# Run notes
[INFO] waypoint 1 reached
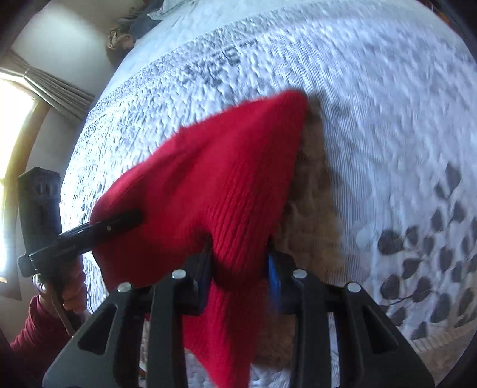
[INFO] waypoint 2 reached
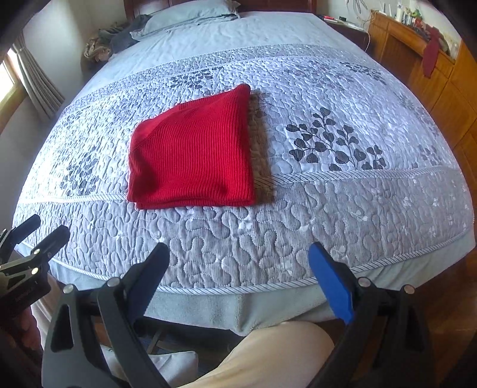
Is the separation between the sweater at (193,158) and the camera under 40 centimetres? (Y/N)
Y
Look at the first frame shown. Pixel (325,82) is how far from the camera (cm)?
15.9 centimetres
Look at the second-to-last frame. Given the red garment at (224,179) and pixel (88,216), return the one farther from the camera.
pixel (88,216)
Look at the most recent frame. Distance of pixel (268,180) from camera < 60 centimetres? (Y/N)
Y
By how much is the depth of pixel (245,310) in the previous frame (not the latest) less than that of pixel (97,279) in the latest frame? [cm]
14.3 centimetres
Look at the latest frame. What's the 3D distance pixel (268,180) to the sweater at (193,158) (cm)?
12.1 centimetres
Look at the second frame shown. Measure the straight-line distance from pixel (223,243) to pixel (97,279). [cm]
26.1 centimetres
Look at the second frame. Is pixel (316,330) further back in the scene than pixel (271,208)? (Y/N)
N
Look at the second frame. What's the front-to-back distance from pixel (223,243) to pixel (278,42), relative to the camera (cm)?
31.1 centimetres
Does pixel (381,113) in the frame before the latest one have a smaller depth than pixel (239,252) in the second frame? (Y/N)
Y
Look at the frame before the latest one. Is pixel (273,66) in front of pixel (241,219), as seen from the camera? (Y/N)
N
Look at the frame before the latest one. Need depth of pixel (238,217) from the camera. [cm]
10.0 centimetres
